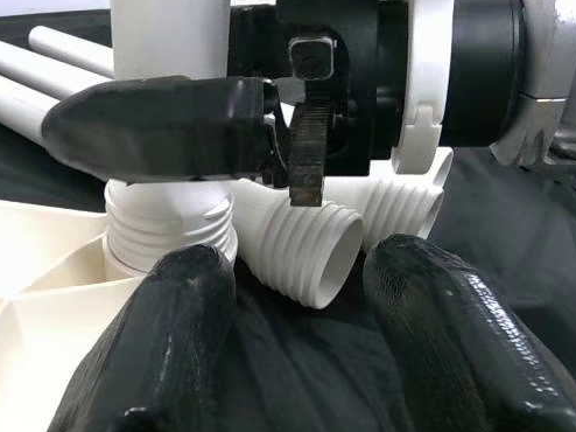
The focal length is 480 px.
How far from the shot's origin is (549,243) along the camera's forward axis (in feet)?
1.215

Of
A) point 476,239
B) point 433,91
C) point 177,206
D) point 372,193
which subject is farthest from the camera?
point 476,239

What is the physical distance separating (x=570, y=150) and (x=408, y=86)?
0.054 meters

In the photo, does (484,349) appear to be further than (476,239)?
No

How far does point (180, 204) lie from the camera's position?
7.29 inches

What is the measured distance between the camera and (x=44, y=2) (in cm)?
56.8

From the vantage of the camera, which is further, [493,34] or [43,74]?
[43,74]

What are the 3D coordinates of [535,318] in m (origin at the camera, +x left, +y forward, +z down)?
(-0.145, 0.286, 0.060)

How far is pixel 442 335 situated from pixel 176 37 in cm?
11.6

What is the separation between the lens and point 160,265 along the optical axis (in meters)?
0.083

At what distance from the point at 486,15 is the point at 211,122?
0.080 metres

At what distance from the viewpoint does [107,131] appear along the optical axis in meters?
0.118

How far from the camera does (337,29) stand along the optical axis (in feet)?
0.409

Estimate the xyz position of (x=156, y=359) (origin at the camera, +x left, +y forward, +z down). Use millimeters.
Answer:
(17, 59, 18)

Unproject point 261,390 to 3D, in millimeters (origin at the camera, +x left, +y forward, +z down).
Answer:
(11, 195, 72)

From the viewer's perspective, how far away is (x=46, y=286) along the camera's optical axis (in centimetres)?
18.8

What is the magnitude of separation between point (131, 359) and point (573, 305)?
0.318m

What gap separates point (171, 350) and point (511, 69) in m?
0.117

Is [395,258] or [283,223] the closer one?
[395,258]

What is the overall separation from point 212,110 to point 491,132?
3.24 inches

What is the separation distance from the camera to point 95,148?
0.400 ft

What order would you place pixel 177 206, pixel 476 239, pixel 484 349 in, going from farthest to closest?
1. pixel 476 239
2. pixel 177 206
3. pixel 484 349

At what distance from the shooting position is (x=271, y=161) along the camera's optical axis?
0.123m
